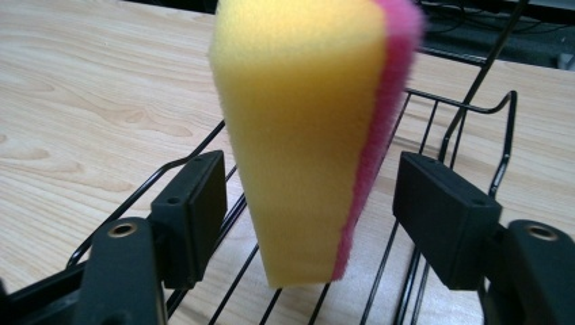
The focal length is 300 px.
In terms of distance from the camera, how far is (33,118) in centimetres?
25.4

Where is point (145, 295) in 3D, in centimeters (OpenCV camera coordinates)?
(-2.4, 2.3, 5.0)

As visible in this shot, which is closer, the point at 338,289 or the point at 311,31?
the point at 311,31

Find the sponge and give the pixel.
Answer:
(308, 136)

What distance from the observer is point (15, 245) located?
0.18m

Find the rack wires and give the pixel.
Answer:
(412,271)

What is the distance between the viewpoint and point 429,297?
0.15 m

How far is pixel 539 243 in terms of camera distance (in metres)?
0.06

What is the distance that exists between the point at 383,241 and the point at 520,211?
0.09m

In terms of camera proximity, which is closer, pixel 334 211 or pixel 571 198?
pixel 334 211

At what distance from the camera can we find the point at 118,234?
0.07 meters

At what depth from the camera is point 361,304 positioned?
0.494 ft

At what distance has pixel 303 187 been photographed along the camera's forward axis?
6.4 cm

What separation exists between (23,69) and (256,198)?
0.37 metres

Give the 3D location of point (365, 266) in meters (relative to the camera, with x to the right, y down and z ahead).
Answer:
(0.044, 0.057, 0.162)

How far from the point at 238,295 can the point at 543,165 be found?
0.21 meters

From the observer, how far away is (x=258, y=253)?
170mm

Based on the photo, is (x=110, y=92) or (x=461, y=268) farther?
(x=110, y=92)

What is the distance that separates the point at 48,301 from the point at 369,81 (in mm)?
78
